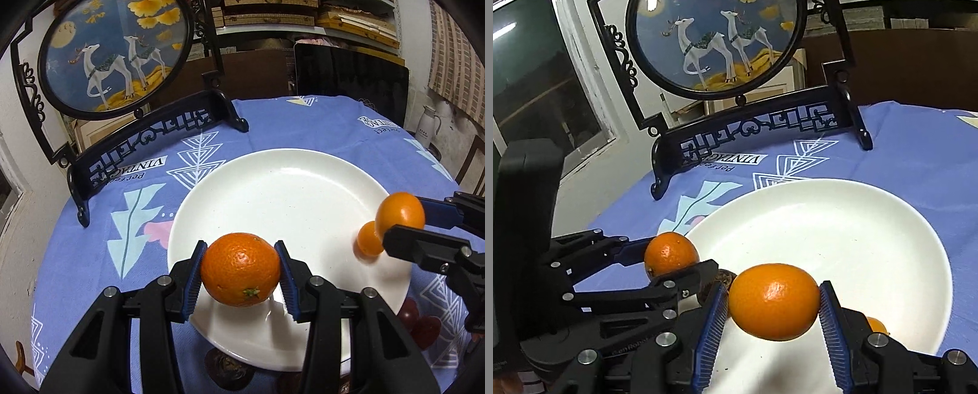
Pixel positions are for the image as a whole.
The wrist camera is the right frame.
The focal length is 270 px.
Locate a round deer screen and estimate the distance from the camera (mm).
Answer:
(718, 20), 375 mm

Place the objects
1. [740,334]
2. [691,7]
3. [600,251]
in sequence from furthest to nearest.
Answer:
[691,7]
[740,334]
[600,251]

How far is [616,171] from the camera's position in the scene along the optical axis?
1321mm

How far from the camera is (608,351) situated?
93mm

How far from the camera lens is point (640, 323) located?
0.385ft

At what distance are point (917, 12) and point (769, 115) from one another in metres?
0.890

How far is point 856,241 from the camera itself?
0.235 m

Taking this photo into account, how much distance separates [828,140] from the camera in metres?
0.448

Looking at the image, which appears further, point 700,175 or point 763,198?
point 700,175

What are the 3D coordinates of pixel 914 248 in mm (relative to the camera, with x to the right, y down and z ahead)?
(146, 41, 187)

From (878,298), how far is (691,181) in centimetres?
37.4

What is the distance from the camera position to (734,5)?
0.358 metres

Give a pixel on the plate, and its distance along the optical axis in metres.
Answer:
(860,227), 0.243 metres

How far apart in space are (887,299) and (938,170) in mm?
209

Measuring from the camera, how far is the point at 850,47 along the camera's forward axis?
0.362m

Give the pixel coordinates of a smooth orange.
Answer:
(774, 301)

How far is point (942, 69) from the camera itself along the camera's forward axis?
705 mm

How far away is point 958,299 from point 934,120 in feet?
1.210

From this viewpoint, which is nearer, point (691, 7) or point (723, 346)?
point (723, 346)

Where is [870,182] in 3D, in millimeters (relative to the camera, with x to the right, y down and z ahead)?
(166, -20, 310)
